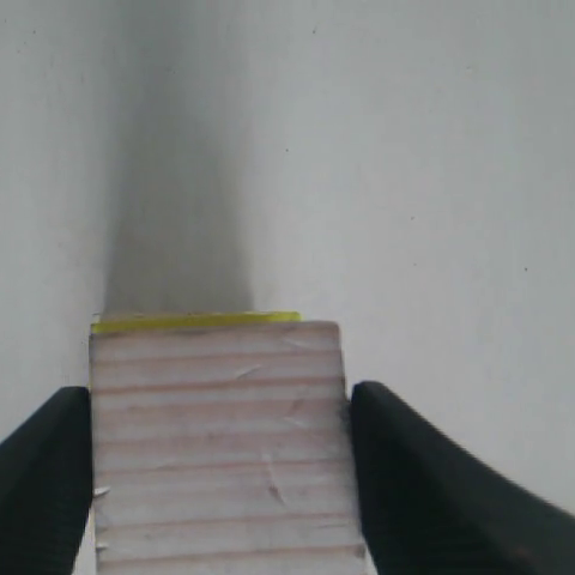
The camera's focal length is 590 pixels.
<question>Report fingertip-to-small pale wooden cube at column 224, row 464 range.</question>
<answer>1.2 centimetres</answer>
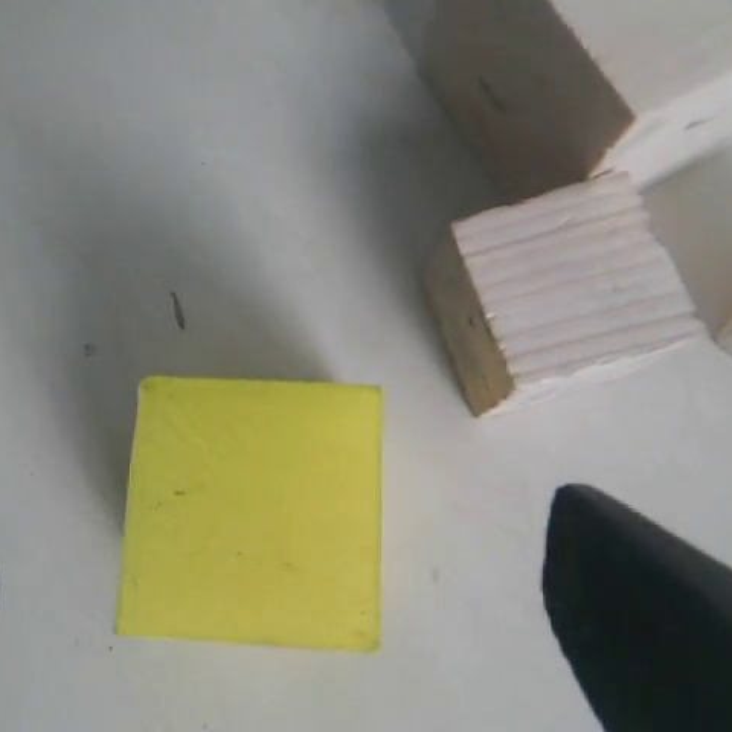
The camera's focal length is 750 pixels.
<question>Report fingertip-to-yellow cube at column 253, row 540 range.</question>
<answer>5.6 centimetres</answer>
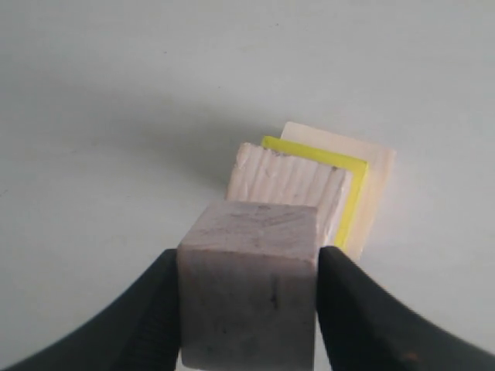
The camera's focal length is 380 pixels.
<question>Report fingertip-to-small pale wooden cube at column 246, row 256 range.</question>
<answer>2.5 centimetres</answer>
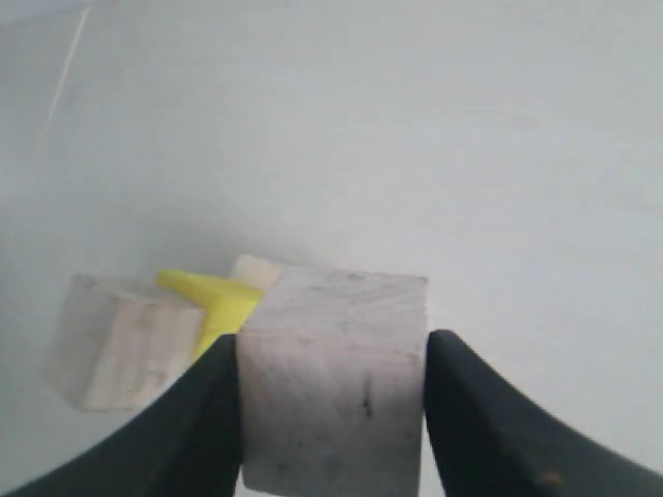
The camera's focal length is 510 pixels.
<question>Report fingertip-to-small pale wooden cube at column 125, row 341 range.</question>
<answer>14.8 centimetres</answer>
